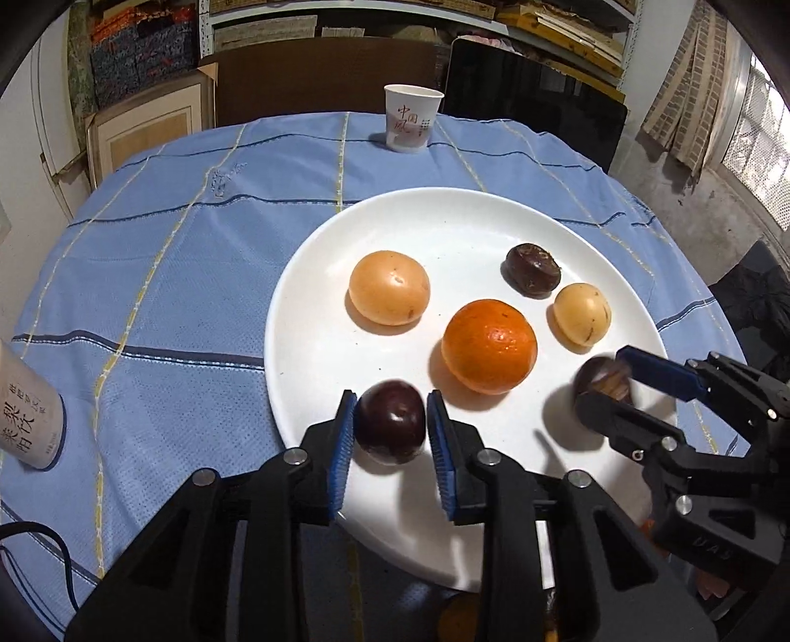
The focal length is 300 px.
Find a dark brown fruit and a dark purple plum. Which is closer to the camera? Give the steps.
Dark brown fruit: pixel (532, 269), depth: about 18.8 cm
Dark purple plum: pixel (389, 423), depth: about 10.0 cm
Depths: 10.0 < 18.8
Closer to the camera: dark purple plum
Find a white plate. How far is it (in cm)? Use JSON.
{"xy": [444, 217], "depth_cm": 21.6}
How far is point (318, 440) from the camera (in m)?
0.09
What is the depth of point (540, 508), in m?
0.06
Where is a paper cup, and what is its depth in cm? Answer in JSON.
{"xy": [412, 116], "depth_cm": 29.6}
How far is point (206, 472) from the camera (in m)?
0.07
